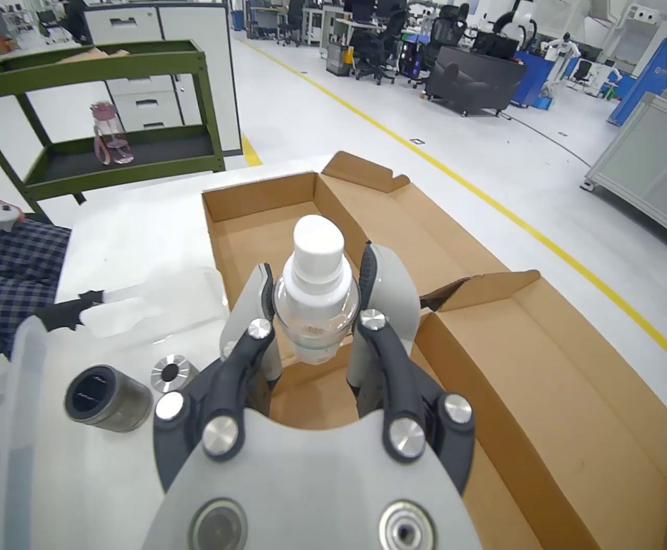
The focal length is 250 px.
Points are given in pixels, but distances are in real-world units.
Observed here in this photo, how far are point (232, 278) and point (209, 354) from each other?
117mm

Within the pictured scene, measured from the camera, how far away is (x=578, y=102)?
4.606 m

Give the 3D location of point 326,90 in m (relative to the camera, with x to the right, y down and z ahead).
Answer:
(0.044, -2.400, 3.296)

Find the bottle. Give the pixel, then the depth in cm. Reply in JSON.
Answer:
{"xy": [314, 291], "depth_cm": 9.2}

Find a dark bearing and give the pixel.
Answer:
(102, 398)

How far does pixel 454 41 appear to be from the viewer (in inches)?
134.00

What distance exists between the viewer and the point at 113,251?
1.358ft

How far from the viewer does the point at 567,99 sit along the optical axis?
4.677 metres

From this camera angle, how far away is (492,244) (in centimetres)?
141.0

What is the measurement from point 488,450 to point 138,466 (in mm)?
365

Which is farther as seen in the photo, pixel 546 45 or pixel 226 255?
pixel 546 45

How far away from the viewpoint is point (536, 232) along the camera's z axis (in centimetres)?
154.2

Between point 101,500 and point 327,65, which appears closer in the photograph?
point 101,500

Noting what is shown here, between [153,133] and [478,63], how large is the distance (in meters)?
3.669

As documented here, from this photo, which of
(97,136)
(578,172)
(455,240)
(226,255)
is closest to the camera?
(226,255)

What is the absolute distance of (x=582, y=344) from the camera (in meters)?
0.326

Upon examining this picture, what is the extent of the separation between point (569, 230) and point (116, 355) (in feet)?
7.813

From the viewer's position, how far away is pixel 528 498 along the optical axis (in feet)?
0.688

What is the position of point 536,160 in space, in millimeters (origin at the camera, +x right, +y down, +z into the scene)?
(2218, -1108, 2408)
